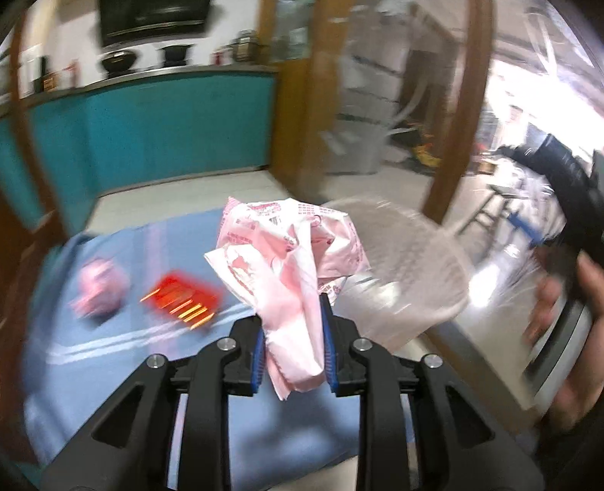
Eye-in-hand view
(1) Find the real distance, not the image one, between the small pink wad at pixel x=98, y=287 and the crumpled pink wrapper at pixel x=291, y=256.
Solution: 10.1 inches
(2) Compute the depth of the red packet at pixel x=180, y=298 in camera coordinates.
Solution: 9.6 inches
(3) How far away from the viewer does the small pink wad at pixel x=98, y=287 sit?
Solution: 7.8 inches
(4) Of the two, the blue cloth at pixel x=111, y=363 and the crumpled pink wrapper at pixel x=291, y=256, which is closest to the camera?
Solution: The crumpled pink wrapper
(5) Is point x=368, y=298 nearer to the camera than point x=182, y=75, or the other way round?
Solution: Point x=368, y=298
